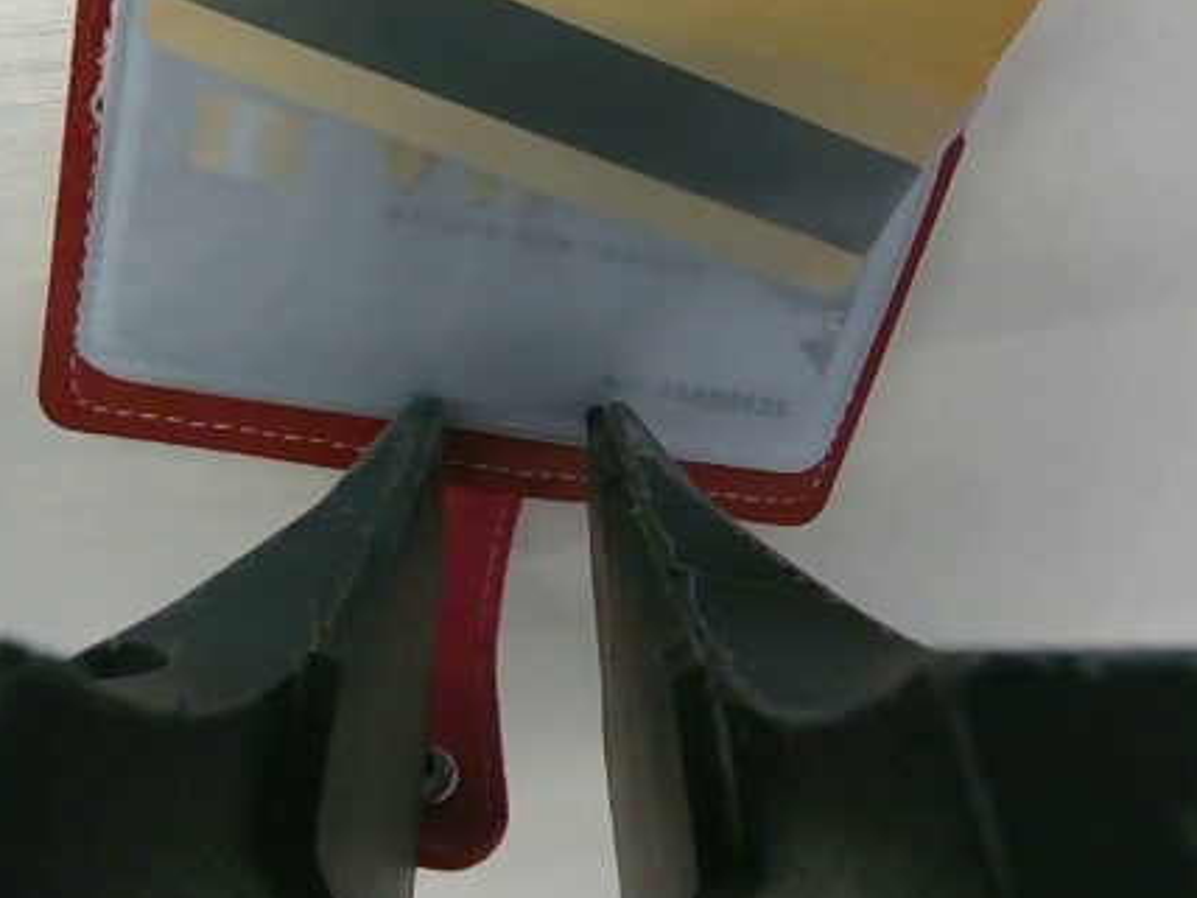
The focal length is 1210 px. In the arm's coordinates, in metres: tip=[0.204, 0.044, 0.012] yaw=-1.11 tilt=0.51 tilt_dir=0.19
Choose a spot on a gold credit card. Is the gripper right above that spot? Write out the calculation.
Gold credit card: pixel (708, 74)
Going straight down, the gripper lands at: (512, 423)
Gap right in the image ≈ 0.020 m
Gap up in the image ≈ 0.045 m
Image right, in the arm's axes = (cos(yaw), sin(yaw)) = (cos(-1.11), sin(-1.11)) = (0.445, -0.896)
Image up, in the arm's axes = (-sin(yaw), cos(yaw)) = (0.896, 0.445)
Move = gap right × image right + gap up × image up = 0.020 × (0.445, -0.896) + 0.045 × (0.896, 0.445) = (0.049, 0.002) m
New position = tip + move = (0.204, 0.044) + (0.049, 0.002) = (0.253, 0.046) m
Length of the move = √(0.049² + 0.002²) = 0.049 m
Lined up (within 0.02 m)? 0.049 ≥ 0.02, so no
